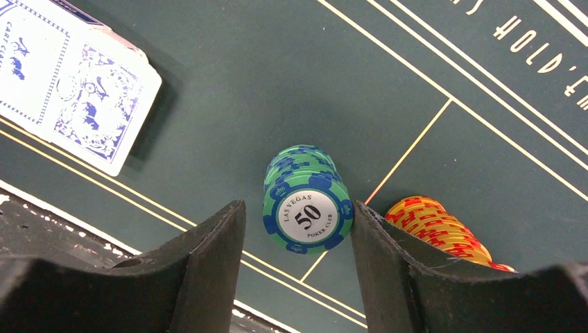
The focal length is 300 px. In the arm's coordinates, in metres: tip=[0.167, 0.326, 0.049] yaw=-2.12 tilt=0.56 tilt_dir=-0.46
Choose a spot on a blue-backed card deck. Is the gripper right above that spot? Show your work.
Blue-backed card deck: pixel (76, 90)
Where the gripper would land: (295, 223)
Gap right in the image: about -0.110 m
Gap up in the image: about 0.063 m
Image right, in the arm's axes = (cos(yaw), sin(yaw)) = (cos(-2.12), sin(-2.12)) = (-0.522, -0.853)
Image up, in the arm's axes = (-sin(yaw), cos(yaw)) = (0.853, -0.522)
Move = gap right * image right + gap up * image up = -0.110 * (-0.522, -0.853) + 0.063 * (0.853, -0.522) = (0.111, 0.061) m
New position = tip + move = (0.167, 0.326) + (0.111, 0.061) = (0.278, 0.387) m
Distance to move = sqrt(0.111^2 + 0.061^2) = 0.127 m
Lined up (within 0.02 m)? 0.127 >= 0.02, so no
